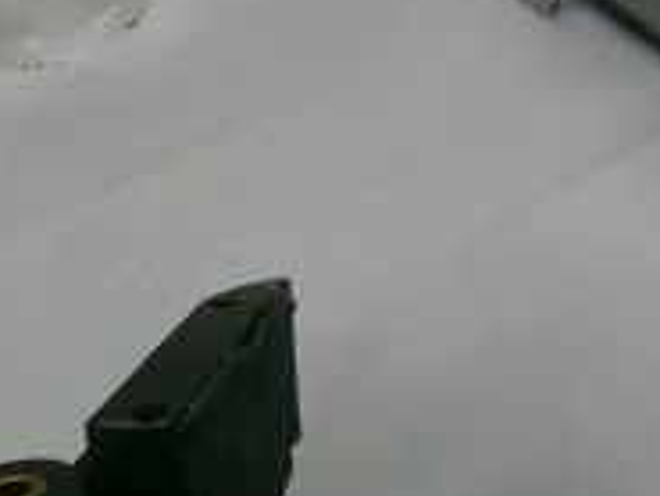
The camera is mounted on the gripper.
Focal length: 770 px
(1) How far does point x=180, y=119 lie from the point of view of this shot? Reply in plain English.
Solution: 7.9 inches, roughly.
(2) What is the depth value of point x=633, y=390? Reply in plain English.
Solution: 5.5 inches from the camera.
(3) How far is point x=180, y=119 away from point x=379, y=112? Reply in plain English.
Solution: It comes to 1.9 inches.
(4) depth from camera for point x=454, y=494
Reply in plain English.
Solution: I'd estimate 5.3 inches.
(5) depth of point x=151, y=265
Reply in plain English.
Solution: Around 6.8 inches.
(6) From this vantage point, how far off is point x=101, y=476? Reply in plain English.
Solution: The depth is 2.7 inches.
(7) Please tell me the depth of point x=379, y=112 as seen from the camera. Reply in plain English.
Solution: I'd estimate 7.7 inches.
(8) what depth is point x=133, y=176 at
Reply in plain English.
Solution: It's about 7.5 inches away.
